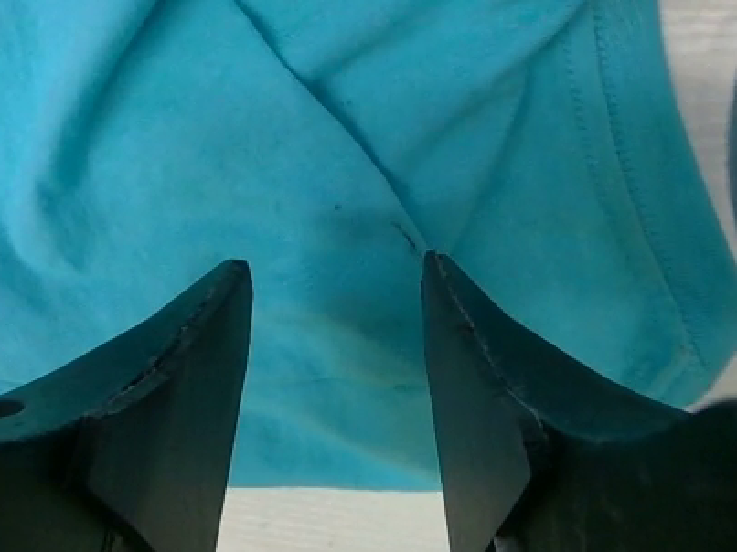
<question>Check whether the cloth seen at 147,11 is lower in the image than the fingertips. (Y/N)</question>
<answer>N</answer>
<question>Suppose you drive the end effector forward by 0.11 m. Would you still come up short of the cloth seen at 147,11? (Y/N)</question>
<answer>N</answer>
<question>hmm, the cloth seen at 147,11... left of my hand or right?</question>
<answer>left</answer>
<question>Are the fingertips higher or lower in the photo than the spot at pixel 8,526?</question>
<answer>higher</answer>
